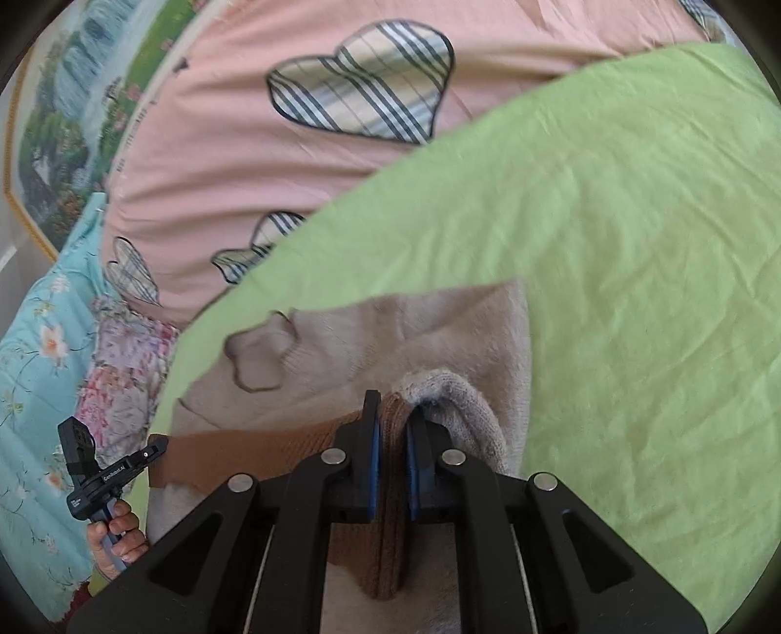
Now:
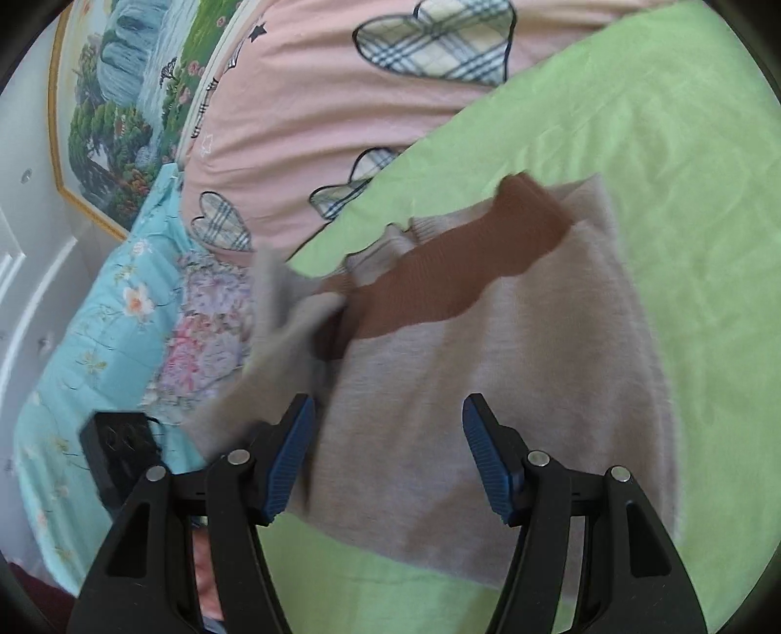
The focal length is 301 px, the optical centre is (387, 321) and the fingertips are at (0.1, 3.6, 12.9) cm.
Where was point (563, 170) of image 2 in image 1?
[475, 267]
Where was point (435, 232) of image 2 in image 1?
[312, 334]
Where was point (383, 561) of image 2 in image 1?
out of view
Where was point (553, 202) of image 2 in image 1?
[446, 317]
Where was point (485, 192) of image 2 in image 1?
[377, 285]
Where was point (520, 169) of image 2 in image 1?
[422, 260]
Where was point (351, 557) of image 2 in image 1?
out of view
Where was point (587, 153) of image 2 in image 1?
[509, 245]
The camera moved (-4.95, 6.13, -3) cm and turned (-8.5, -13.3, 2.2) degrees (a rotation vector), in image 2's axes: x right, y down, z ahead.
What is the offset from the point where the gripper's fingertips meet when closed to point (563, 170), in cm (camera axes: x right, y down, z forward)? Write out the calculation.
Same point in image 1: (475, 267)
Lens distortion: too large to triangulate
Estimated depth ≈ 20.3 cm
Right of the camera ≈ 15.2 cm
Down from the camera ≈ -13.0 cm
From the fingertips = (right, down, depth) - fingertips = (15.2, -13.0, 20.3) - (0.1, 3.6, 12.9) = (15.1, -16.6, 7.4) cm
Is that point where the fingertips would close? no
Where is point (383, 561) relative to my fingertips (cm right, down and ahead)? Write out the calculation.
Same point in image 1: out of view, so can't triangulate
Estimated depth ≈ 16.4 cm
Right of the camera ≈ -0.3 cm
Down from the camera ≈ 17.2 cm
From the fingertips = (right, down, depth) - fingertips = (-0.3, 17.2, 16.4) - (0.1, 3.6, 12.9) = (-0.4, 13.6, 3.5) cm
Is that point where the fingertips would close? no
